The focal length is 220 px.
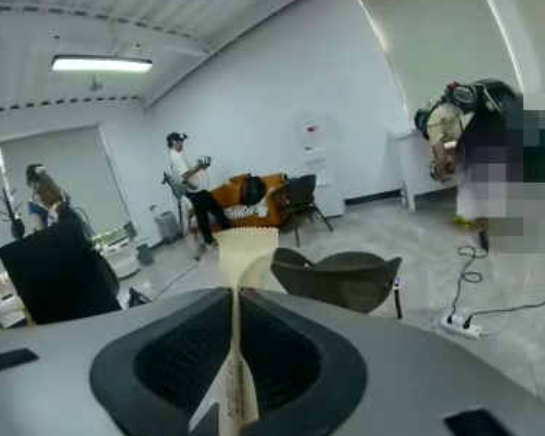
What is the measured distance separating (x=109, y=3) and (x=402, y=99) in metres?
3.20

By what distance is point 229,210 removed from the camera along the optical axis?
3.02m

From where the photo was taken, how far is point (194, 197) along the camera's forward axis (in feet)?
8.59

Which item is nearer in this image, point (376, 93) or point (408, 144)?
point (408, 144)

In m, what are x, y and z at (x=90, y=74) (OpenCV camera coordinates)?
(-2.451, -1.886, 1.949)

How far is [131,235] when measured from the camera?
331.6 centimetres

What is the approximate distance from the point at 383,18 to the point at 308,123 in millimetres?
1587

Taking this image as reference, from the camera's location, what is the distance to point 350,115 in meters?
2.38

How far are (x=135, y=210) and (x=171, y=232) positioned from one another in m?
0.76

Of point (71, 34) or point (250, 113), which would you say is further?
point (250, 113)

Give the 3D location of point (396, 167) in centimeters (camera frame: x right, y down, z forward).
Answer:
(147.5, -55.1, 241.4)

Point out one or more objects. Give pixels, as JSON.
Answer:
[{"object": "toothbrush wrapper", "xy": [242, 244]}]

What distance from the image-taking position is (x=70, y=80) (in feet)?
5.95

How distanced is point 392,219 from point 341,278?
1737 mm

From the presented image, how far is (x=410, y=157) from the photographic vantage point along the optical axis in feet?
6.27

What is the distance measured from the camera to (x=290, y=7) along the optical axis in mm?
2020

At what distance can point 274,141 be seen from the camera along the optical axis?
2871 mm

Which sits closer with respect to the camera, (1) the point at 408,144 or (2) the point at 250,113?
(1) the point at 408,144
